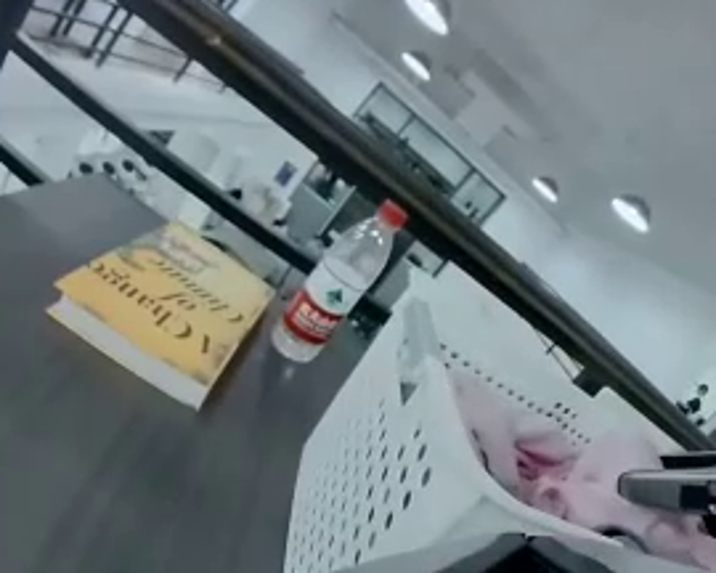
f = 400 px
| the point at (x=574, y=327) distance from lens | 73 centimeters |
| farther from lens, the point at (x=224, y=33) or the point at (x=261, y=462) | The point at (x=224, y=33) |
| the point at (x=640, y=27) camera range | 276 centimeters |
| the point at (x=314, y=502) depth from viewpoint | 28 centimeters |
